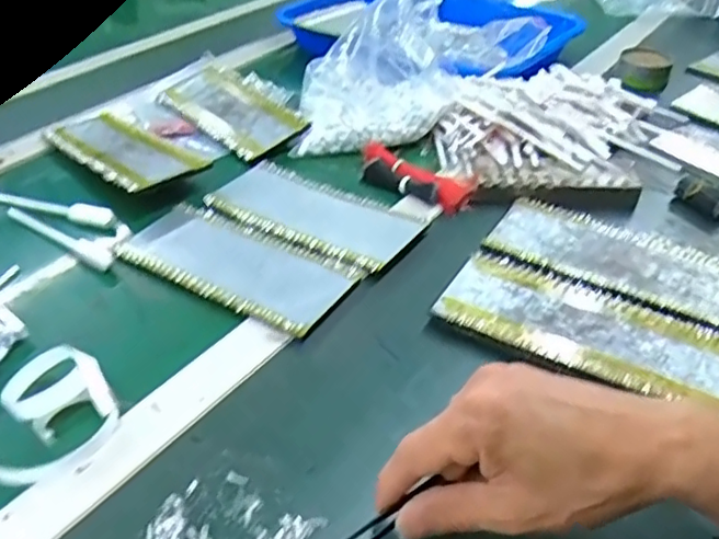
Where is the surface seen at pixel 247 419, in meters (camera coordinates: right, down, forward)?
(-0.072, 0.095, 0.421)

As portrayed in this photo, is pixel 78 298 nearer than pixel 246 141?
Yes

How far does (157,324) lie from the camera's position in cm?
49.5

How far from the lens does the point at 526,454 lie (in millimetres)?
300

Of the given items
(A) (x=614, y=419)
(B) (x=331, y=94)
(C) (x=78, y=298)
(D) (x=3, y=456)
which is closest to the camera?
(A) (x=614, y=419)

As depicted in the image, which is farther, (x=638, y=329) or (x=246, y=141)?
(x=246, y=141)

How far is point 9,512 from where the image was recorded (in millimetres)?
372

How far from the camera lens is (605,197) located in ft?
1.953

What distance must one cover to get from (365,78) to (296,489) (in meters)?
0.482

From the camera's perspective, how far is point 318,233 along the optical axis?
57.0cm

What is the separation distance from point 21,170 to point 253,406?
1.317 feet

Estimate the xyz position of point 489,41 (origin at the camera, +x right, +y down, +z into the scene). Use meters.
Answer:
(0.146, -0.257, 0.743)

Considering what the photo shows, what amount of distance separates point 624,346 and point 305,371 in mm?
220

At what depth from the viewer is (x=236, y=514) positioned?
37.3 centimetres

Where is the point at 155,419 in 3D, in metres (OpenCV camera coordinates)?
(-0.131, 0.096, 0.423)

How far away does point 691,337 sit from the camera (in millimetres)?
460

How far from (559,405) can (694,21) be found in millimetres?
836

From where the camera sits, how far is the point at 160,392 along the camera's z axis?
43.7 cm

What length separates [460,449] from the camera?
0.310m

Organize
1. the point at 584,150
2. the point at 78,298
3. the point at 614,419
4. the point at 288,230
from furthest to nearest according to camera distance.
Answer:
the point at 584,150 > the point at 288,230 > the point at 78,298 > the point at 614,419

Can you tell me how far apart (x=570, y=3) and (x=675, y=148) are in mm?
515

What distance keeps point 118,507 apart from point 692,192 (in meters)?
0.531

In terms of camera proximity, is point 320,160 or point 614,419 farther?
point 320,160
